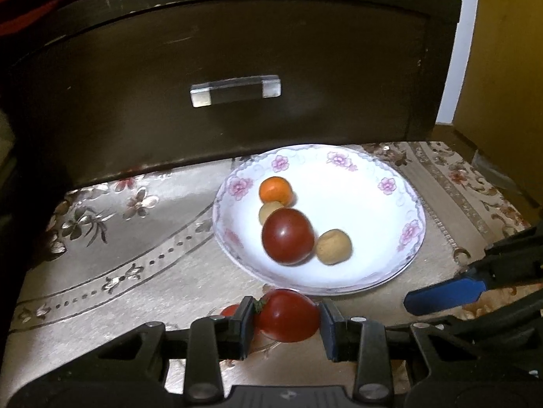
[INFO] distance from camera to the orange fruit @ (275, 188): 25.2 centimeters.
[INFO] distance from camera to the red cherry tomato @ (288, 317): 13.3 centimeters.
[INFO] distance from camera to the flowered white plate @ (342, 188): 28.6 centimeters.
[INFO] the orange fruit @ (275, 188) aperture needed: 3.1 centimeters.
